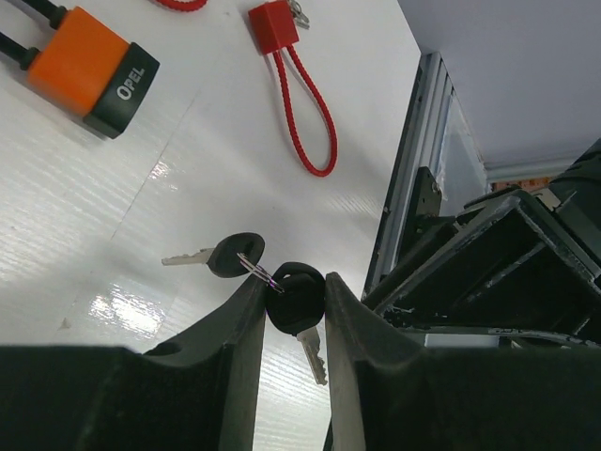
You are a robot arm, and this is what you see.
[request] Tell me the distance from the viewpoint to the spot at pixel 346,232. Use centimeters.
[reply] 35.2 centimetres
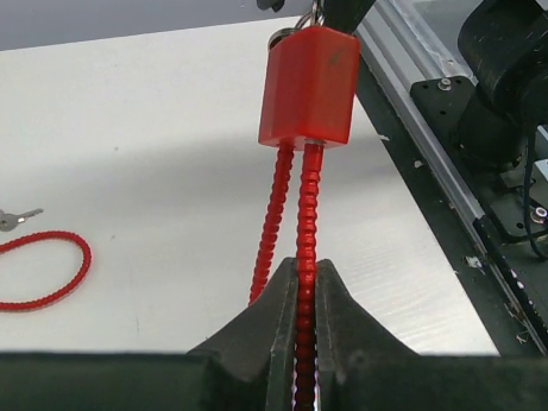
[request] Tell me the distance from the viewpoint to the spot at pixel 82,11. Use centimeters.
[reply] 55.0 centimetres
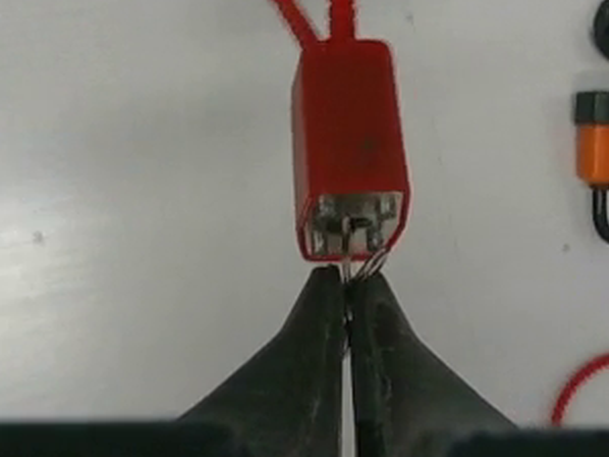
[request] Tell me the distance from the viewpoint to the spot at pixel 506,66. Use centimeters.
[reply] 35.9 centimetres
